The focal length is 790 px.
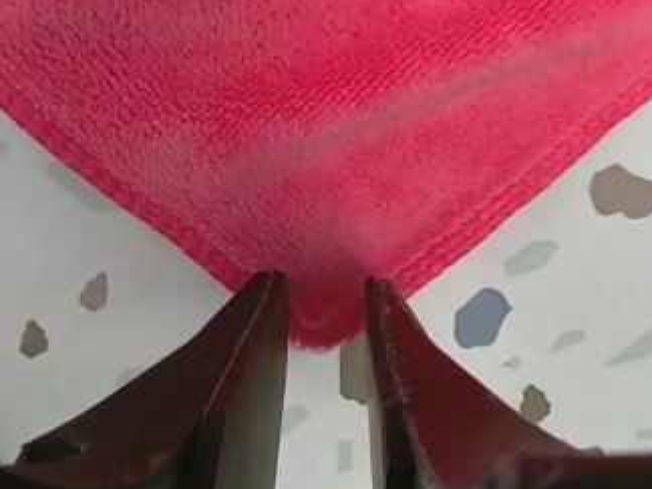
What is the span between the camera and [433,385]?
0.09 m

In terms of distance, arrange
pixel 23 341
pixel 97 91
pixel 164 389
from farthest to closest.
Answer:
pixel 23 341
pixel 97 91
pixel 164 389

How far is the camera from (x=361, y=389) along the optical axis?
176mm

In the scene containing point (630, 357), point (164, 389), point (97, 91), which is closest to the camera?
point (164, 389)

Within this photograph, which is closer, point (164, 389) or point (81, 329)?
point (164, 389)

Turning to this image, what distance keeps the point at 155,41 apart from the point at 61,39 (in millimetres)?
15

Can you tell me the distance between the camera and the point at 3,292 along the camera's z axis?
0.496ft

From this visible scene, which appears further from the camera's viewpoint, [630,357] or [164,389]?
[630,357]

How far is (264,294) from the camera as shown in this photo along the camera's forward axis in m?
0.13

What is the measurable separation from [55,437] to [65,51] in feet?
0.23

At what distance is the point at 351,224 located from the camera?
14.9 centimetres

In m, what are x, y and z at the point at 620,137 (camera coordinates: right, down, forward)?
(0.058, -0.021, 0.149)

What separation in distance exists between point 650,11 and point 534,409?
0.10 m

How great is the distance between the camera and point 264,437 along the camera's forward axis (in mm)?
126

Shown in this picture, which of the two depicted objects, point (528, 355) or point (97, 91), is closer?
point (97, 91)

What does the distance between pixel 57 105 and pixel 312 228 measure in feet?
0.16

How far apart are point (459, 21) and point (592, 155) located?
0.04 metres

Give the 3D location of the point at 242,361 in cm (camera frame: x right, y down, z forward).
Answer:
(-1.0, 1.4, 10.2)

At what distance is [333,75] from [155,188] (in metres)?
0.04

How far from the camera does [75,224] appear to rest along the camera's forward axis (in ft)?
0.48

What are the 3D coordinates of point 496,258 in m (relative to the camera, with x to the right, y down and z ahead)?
(0.035, 0.003, 0.161)

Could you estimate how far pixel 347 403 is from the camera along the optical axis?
17.8 centimetres

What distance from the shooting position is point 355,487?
19.4 cm
